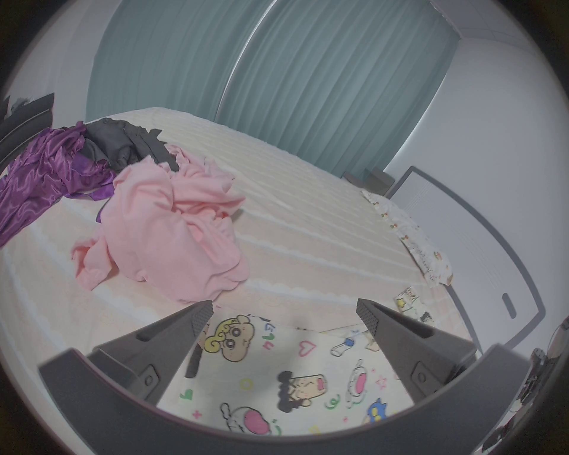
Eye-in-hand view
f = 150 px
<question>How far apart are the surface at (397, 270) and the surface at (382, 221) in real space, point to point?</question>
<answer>Best guess: 42.1 centimetres.</answer>
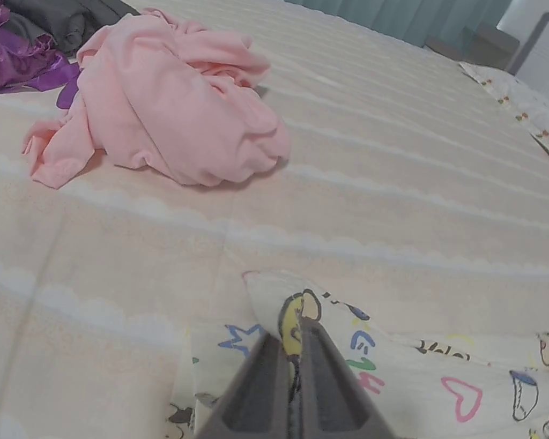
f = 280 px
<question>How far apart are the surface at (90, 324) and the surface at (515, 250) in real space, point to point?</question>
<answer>Best guess: 37.7 centimetres.</answer>
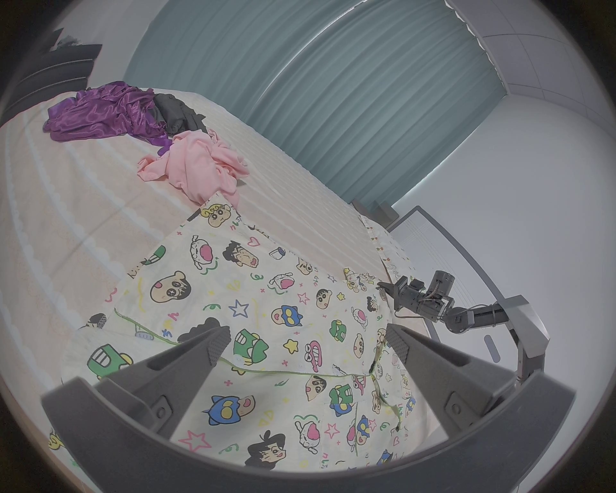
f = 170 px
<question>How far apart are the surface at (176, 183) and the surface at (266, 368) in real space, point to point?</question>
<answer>Best guess: 34.0 centimetres.</answer>
